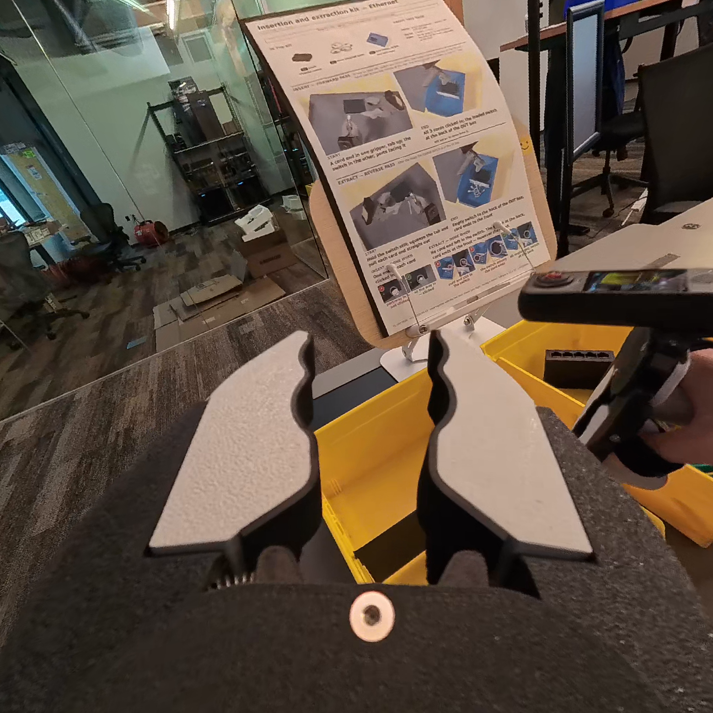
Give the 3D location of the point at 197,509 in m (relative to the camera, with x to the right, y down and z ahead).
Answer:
(-0.028, 0.028, 0.068)

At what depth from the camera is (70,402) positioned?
8.345 ft

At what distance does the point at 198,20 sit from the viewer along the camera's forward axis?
4826mm

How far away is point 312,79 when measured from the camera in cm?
45.7

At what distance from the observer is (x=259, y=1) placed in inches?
121.74

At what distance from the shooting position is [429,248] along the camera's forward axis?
49.0cm

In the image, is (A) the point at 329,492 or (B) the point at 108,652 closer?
(B) the point at 108,652

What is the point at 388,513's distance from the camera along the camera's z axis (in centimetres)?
43.7

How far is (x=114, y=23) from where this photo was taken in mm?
4836

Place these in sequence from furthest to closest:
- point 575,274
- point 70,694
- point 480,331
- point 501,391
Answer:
point 480,331
point 575,274
point 501,391
point 70,694

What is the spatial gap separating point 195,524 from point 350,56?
1.900 feet

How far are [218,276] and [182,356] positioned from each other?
1.63 m

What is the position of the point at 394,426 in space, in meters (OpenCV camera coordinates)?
(0.053, 0.093, 0.485)

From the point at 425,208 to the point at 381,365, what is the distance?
0.971 feet

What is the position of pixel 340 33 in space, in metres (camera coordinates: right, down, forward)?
(-0.018, -0.417, 0.481)

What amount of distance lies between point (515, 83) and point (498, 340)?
580.5 cm

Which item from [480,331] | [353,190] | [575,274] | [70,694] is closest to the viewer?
[70,694]

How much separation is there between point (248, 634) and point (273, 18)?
0.64 metres

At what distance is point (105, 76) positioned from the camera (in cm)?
519.0

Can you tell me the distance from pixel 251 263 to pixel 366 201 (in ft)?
10.65

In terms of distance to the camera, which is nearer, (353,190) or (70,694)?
(70,694)

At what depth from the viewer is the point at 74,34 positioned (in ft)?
16.00
